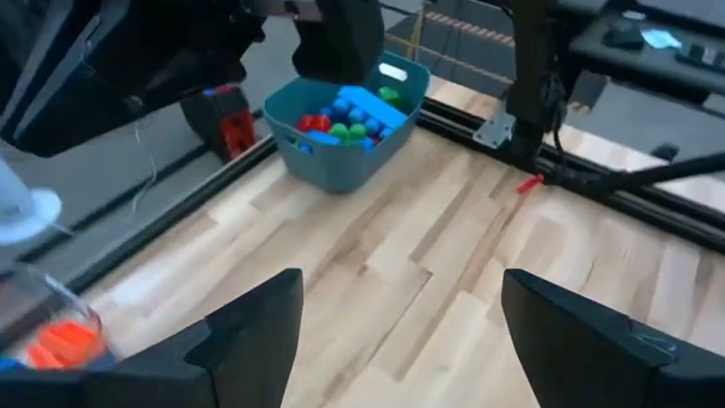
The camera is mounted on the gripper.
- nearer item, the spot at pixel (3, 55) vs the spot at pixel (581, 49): The spot at pixel (581, 49).
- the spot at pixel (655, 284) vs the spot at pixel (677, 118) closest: The spot at pixel (655, 284).
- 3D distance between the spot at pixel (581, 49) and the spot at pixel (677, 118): 198.6 cm.
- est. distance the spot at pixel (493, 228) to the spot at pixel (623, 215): 22.4 cm.
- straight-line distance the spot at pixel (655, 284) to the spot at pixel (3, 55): 295.3 cm.
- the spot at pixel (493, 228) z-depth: 62.7 cm.
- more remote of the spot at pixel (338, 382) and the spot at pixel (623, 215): The spot at pixel (623, 215).
